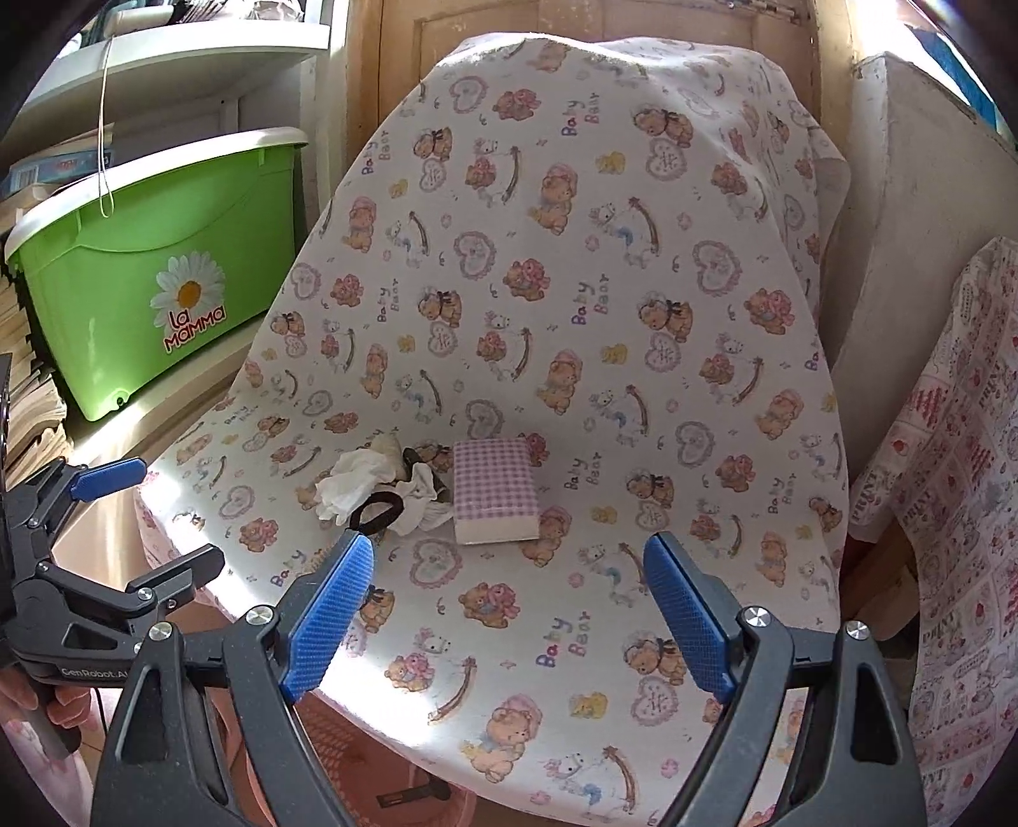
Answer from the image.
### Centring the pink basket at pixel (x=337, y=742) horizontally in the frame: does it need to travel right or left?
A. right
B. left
A.

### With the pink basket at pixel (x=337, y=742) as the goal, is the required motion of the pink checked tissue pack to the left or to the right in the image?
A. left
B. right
A.

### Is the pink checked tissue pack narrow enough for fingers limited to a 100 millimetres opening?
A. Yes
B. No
A.

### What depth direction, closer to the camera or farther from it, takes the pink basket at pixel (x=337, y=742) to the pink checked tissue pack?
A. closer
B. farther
A.

